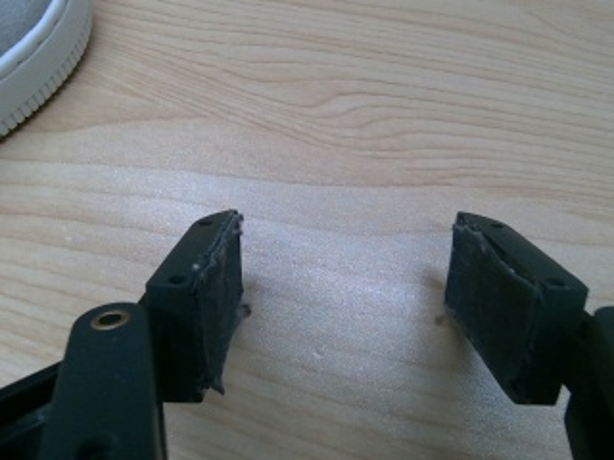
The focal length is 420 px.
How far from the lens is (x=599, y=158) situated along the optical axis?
0.429 feet

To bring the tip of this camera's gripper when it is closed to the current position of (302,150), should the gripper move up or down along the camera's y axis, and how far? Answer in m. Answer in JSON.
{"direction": "up", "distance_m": 0.031}

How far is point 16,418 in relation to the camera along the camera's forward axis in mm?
60

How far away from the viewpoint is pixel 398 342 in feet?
0.334

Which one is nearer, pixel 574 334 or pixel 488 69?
pixel 574 334

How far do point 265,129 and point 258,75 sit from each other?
2.6 centimetres

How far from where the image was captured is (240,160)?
0.130 meters

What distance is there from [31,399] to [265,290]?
2.24 inches

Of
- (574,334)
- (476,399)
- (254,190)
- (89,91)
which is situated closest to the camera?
(574,334)

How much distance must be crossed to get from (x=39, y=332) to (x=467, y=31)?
6.87 inches

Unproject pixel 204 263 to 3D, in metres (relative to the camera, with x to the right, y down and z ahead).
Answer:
(-0.017, 0.006, 0.071)

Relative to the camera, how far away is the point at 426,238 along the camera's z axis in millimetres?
116

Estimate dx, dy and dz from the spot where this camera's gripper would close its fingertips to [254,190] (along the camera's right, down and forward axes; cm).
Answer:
(-2.6, -1.8, 1.2)

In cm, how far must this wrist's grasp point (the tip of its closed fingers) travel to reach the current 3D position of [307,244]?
1.1

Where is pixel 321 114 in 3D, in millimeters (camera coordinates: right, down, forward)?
(5, -39, 139)

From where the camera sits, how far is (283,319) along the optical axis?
0.105 m

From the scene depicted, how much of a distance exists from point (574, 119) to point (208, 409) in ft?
0.472

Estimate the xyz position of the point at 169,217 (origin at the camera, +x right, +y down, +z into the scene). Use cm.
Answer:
(-3.9, -0.4, 12.0)

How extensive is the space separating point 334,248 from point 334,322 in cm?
2.1

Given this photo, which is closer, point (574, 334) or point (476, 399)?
point (574, 334)

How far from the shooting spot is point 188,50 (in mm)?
155

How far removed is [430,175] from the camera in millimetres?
127

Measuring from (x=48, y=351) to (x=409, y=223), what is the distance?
0.323 ft

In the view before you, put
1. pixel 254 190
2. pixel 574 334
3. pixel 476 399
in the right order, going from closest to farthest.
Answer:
pixel 574 334 → pixel 476 399 → pixel 254 190

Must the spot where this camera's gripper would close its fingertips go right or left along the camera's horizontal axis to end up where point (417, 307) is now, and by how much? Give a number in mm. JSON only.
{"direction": "right", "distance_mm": 18}

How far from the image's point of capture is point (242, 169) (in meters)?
0.128

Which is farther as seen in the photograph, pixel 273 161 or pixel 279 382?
pixel 273 161
